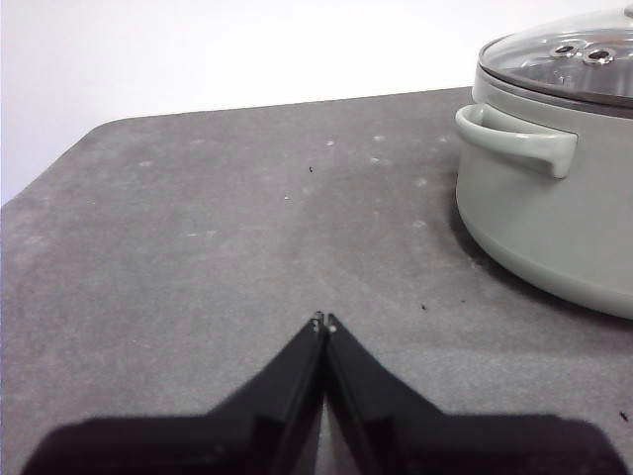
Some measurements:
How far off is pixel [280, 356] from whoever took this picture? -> Approx. 10.2 centimeters
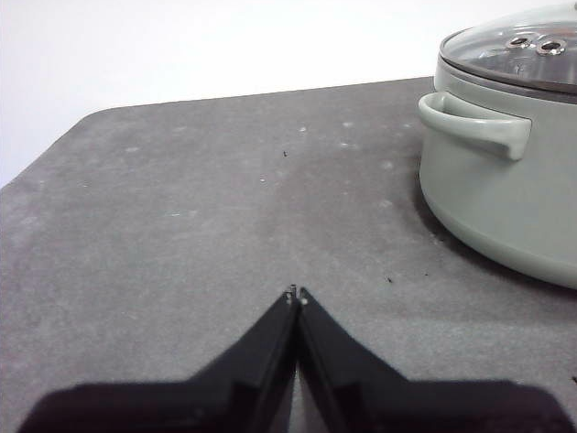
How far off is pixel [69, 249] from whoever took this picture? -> Approx. 37.6 centimeters
